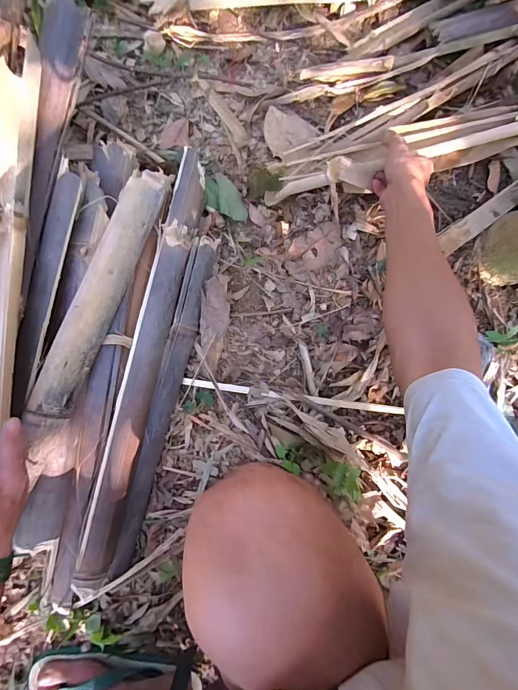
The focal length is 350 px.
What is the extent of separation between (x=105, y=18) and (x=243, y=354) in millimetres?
577

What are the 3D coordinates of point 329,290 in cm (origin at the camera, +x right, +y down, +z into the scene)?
(12.0, -9.1, 58.9)

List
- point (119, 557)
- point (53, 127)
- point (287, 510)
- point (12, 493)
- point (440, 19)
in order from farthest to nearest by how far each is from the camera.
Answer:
point (440, 19) → point (119, 557) → point (53, 127) → point (12, 493) → point (287, 510)

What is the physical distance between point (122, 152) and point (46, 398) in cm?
33.9

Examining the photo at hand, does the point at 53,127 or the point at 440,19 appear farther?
the point at 440,19

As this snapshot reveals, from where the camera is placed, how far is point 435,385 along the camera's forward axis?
0.30 metres

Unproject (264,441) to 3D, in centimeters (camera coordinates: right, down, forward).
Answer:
(1.0, 15.9, 57.1)

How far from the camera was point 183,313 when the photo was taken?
523 millimetres

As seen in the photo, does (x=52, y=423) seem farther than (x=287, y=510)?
Yes

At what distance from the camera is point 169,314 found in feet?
1.67

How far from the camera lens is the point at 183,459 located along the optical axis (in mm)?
572

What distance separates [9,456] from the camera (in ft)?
1.14

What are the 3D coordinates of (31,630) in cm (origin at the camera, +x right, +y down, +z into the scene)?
(-36.2, 45.4, 55.5)

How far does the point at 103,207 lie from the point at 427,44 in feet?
1.97

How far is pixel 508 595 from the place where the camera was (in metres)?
0.16

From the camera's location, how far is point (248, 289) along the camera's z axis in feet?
1.87

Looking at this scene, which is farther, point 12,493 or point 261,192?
point 261,192

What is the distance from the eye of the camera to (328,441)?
531 millimetres

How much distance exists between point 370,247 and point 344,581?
0.51 m

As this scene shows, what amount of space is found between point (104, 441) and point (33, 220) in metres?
0.30

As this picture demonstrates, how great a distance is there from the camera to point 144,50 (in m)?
0.56

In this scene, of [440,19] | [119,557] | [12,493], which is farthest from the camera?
[440,19]

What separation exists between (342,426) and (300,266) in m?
0.27
